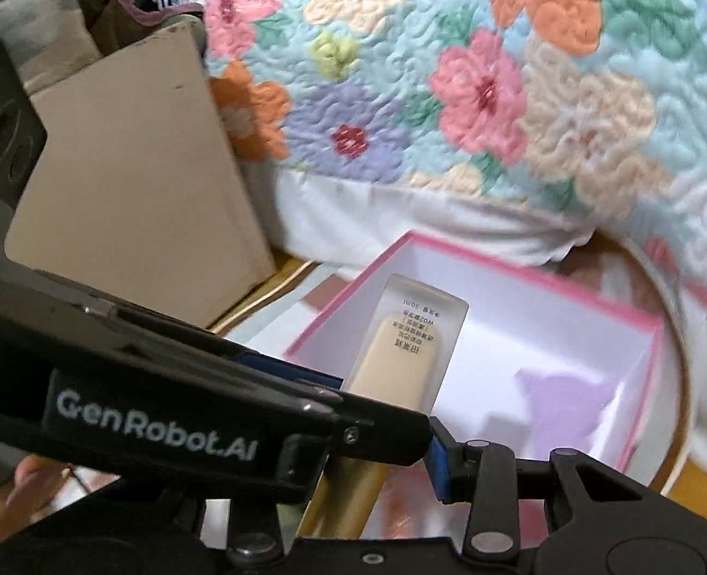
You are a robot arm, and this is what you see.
Prompt: Range to the beige board at (135, 187)?
Response: ~39.9 cm

Prompt: farther from camera: the gold cap at (347, 502) or point (700, 419)?
Response: point (700, 419)

Prompt: Please tell me whether point (45, 256) or point (407, 425) is farther from the camera.
Response: point (45, 256)

